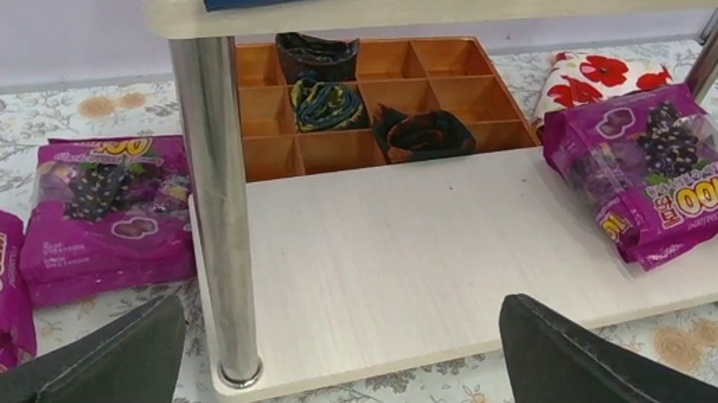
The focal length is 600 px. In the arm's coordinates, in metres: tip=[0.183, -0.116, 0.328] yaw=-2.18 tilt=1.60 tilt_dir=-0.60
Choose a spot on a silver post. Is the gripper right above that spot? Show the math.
Silver post: pixel (214, 204)
Where the gripper would land: below the image
Offset right in the image ≈ -0.056 m
Offset up in the image ≈ 0.107 m
Image right, in the arm's axes = (cos(yaw), sin(yaw)) = (cos(-2.18), sin(-2.18)) = (-0.572, -0.820)
Image up, in the arm's axes = (-sin(yaw), cos(yaw)) = (0.820, -0.572)
Move = offset right × image right + offset up × image up = -0.056 × (-0.572, -0.820) + 0.107 × (0.820, -0.572) = (0.120, -0.015) m
Goal = tip + move = (0.183, -0.116) + (0.120, -0.015) = (0.303, -0.131) m
Distance to move = √(0.120² + (-0.015)²) = 0.121 m
Lined up (within 0.02 m)? 0.121 ≥ 0.02, so no
